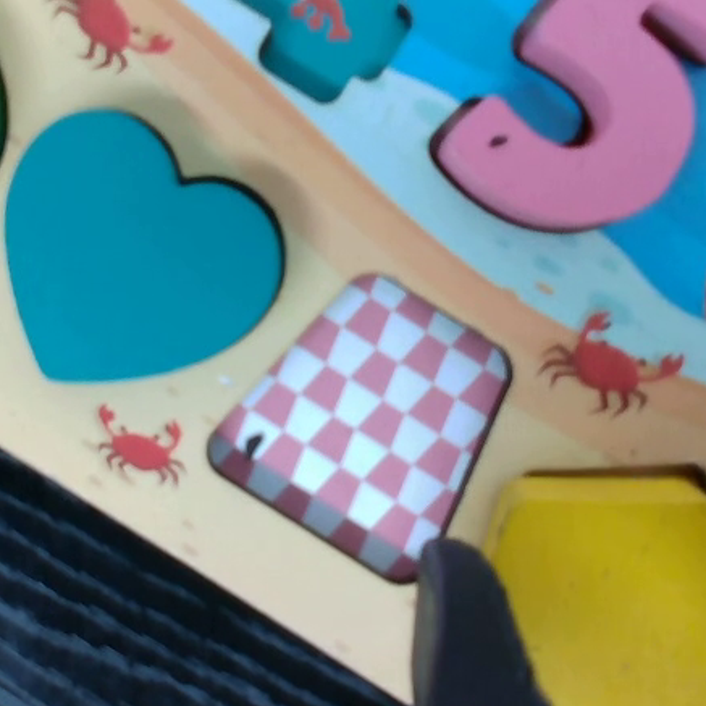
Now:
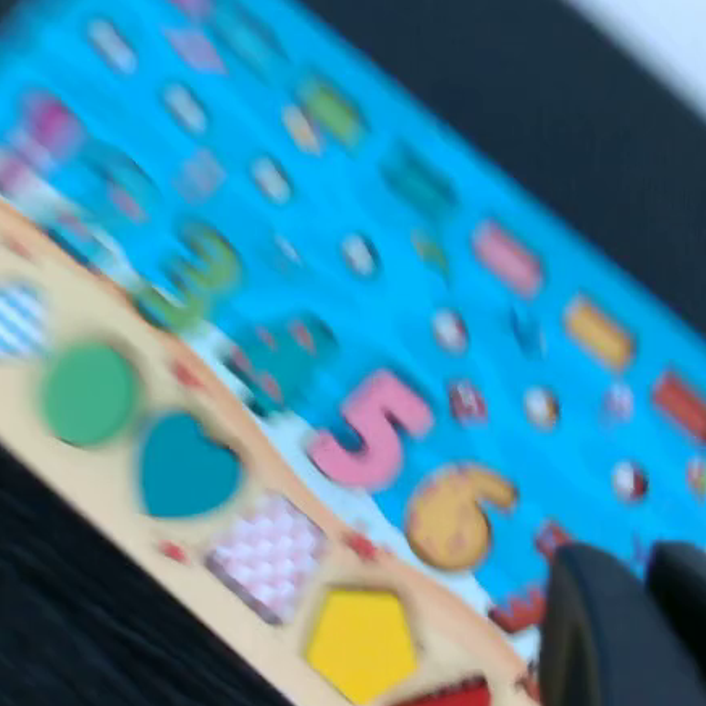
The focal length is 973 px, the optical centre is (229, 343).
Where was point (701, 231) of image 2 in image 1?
out of view
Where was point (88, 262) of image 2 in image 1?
out of view
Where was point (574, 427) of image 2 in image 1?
out of view
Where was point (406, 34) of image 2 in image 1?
out of view
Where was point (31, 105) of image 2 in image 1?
out of view
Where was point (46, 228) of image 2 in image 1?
out of view
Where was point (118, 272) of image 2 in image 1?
out of view
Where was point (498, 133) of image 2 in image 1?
out of view
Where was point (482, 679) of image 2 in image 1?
out of view
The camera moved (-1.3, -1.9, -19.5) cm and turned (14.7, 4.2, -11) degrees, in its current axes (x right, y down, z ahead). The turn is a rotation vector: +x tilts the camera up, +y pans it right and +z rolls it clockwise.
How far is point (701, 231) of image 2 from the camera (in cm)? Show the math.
In image 1: out of view, so can't triangulate
Depth ≈ 34.8 cm
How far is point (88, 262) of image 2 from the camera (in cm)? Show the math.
In image 1: out of view, so can't triangulate
Depth ≈ 33.8 cm
